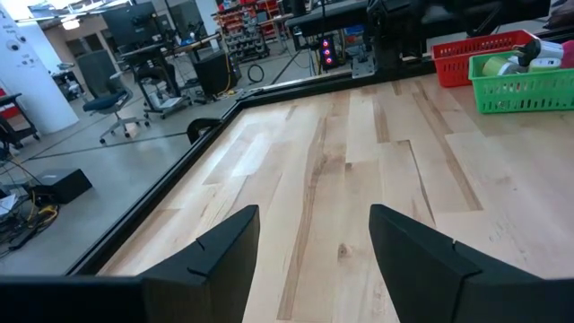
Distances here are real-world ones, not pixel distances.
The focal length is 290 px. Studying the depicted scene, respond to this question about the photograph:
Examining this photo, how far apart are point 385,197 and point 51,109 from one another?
6002 millimetres

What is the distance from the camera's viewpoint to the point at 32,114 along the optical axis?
182.81 inches

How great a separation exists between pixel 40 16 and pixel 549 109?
5.845 meters

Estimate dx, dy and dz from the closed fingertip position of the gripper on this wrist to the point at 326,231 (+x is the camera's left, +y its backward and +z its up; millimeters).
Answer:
(-26, -180, -48)

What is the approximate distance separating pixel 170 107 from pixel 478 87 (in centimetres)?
427.7

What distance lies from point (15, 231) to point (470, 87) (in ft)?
10.712

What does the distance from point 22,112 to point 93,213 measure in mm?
3725

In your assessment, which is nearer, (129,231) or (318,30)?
(129,231)

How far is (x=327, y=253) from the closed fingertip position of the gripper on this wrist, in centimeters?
16.5

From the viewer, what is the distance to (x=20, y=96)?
450.6 centimetres

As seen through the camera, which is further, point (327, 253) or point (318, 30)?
point (318, 30)

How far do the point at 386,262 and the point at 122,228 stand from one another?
0.379 m

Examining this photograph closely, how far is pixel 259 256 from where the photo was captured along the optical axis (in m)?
0.283

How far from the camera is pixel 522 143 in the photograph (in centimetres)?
32.9

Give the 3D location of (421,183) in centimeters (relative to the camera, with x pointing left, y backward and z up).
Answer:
(-14.3, -31.5, -2.1)

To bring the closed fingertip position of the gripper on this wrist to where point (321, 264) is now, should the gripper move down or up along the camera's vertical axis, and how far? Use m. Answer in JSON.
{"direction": "down", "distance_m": 0.067}

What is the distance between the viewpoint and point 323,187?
356mm

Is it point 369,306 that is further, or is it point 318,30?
point 318,30

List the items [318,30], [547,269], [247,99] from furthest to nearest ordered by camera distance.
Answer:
1. [318,30]
2. [247,99]
3. [547,269]

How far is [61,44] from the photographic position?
4387 mm

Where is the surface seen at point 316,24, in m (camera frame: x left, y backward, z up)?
(-0.091, -0.986, 0.476)

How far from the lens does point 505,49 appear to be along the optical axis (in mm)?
493

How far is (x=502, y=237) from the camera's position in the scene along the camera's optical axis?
230 mm

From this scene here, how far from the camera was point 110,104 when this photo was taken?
3476mm

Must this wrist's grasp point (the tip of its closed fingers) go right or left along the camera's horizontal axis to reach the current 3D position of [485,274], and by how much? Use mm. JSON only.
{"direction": "right", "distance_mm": 29}

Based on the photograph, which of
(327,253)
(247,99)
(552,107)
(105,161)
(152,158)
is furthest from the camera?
(105,161)

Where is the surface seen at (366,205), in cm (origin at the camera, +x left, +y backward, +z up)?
(-8.1, -30.8, -4.4)
